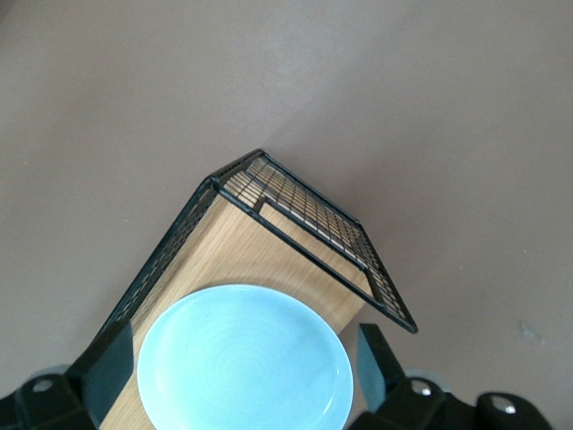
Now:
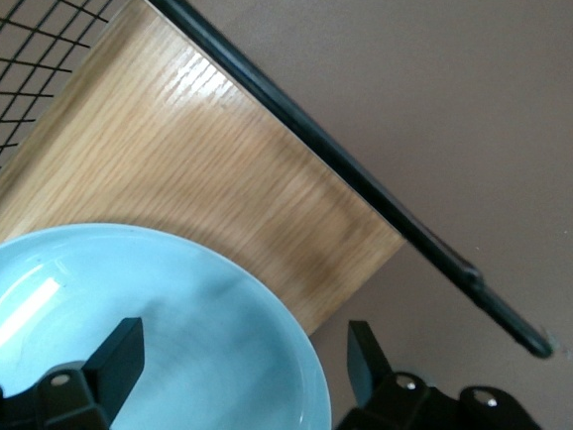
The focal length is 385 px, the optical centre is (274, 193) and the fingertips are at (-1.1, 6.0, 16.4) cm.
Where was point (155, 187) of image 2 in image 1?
[251, 262]
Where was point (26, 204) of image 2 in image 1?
[186, 275]
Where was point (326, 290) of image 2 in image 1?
[344, 309]
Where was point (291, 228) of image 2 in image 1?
[322, 278]
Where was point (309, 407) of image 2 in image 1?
[341, 373]
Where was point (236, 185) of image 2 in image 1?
[292, 259]
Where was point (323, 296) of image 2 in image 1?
[343, 312]
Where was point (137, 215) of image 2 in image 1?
[242, 276]
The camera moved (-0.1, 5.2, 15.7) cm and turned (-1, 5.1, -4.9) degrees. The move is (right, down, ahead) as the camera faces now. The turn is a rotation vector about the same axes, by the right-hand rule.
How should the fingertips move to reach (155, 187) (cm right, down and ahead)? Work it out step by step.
Match in image 1: (251, 262)
Lens distortion: small
Corrected for the turn = (251, 262) rotated by (1, -5.1, 4.9) degrees = (211, 252)
Shift in y = 252 - 187 = 65 px
Pixels from centre = 252 - 193 = 59 px
Depth = (focal length × move down - pixels from centre × move ahead) / shift = (385 × 5.2 - 59 × 15.7) / 65 = (2002 - 926.3) / 65 = 1075.7 / 65 = 16.5 cm
Right of the camera = (x - centre x) × depth / focal length = (155 - 274) × 16.5 / 385 = -5.1 cm
Down from the camera = (y - centre y) × depth / focal length = (187 - 193) × 16.5 / 385 = -0.3 cm
Offset = (right, down, depth) - fingertips = (-5.1, -0.3, 16.5) - (-1.1, 6.0, 16.4) = (-4.0, -6.3, 0.1) cm
Would the fingertips close on that exact spot? no
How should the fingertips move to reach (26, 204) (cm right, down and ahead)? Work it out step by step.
Match in image 1: (186, 275)
Lens distortion: small
Corrected for the turn = (186, 275) rotated by (1, -5.1, 4.9) degrees = (143, 261)
Shift in x = 143 - 26 = 117 px
Pixels from centre = 143 - 274 = -131 px
Depth = (focal length × move right - pixels from centre × move ahead) / shift = (385 × (-0.1) - (-131) × 15.7) / 117 = (-38.5 - (-2056.7)) / 117 = 2018.2 / 117 = 17.2 cm
Right of the camera ≈ -11.2 cm
Down from the camera ≈ 0.5 cm
Offset = (right, down, depth) - fingertips = (-11.2, 0.5, 17.2) - (-1.1, 6.0, 16.4) = (-10.1, -5.5, 0.8) cm
Would the fingertips close on that exact spot? no
